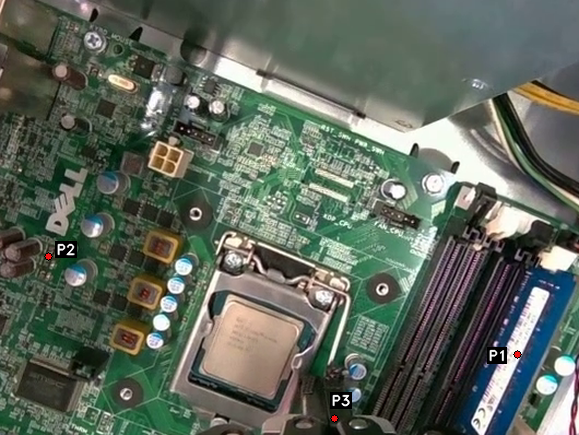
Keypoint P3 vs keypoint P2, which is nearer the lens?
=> keypoint P3
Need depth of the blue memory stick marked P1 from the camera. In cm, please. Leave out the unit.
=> 14.2
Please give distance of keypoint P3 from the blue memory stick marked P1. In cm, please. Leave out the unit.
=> 7.1
